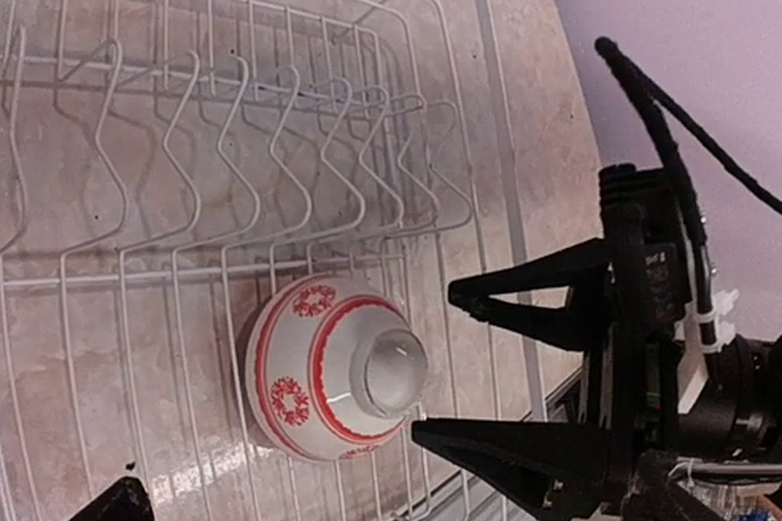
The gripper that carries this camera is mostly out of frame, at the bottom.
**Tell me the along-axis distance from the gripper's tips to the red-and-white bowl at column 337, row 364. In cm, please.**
15.8 centimeters from the fingertips.

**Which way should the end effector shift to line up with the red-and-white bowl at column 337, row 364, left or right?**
My answer: left.

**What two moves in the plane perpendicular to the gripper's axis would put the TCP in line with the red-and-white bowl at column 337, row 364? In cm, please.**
The gripper should go 2.2 centimeters left and 9.6 centimeters down.

